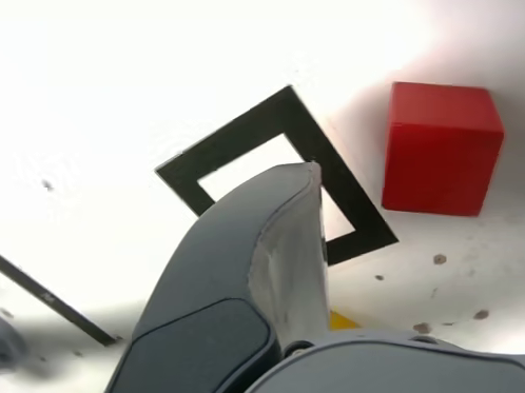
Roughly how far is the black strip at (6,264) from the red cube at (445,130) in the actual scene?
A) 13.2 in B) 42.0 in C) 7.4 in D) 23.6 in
A
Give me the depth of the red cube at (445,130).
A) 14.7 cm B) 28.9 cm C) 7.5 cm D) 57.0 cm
A
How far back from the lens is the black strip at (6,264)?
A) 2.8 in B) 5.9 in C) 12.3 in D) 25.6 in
C
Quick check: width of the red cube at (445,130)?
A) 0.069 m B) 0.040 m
B
